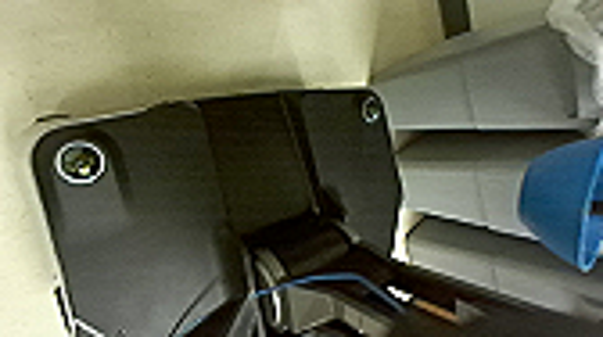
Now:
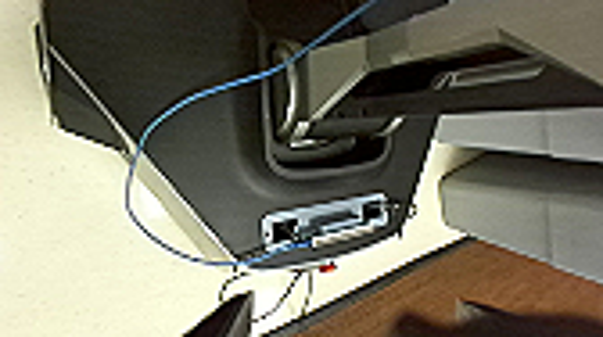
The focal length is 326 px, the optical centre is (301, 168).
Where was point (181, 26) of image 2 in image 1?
[177, 258]
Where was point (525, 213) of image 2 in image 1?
[480, 270]
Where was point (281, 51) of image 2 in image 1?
[263, 271]
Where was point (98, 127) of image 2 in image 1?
out of view
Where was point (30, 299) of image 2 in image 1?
out of view
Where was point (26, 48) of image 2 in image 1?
[24, 242]
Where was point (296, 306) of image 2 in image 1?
out of view
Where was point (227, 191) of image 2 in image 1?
out of view
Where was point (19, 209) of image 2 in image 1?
out of view
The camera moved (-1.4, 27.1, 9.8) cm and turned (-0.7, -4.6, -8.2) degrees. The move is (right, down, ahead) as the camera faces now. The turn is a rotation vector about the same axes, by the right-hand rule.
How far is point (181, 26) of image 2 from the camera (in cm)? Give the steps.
Match in image 1: (177, 258)
Lens distortion: small
With the camera's turn undone = (177, 258) rotated by (0.7, 4.6, 8.2) degrees = (196, 235)
Parallax in y = 235 - 26 = 209 px
Pixels from centre = 235 - 168 = 67 px
Depth = (focal length * move down - pixels from centre * move ahead) / parallax = (326 * 27.1 - 67 * 9.8) / 209 = (8834.6 - 656.6) / 209 = 8178 / 209 = 39.1 cm
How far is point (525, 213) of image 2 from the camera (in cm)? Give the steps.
Match in image 1: (480, 270)
Lens distortion: small
With the camera's turn undone = (480, 270) rotated by (0.7, 4.6, 8.2) degrees = (498, 298)
Parallax in y = 298 - 213 = 85 px
Pixels from centre = 298 - 168 = 130 px
Depth = (focal length * move down - pixels from centre * move ahead) / parallax = (326 * 27.1 - 130 * 9.8) / 85 = (8834.6 - 1274) / 85 = 7560.6 / 85 = 88.9 cm
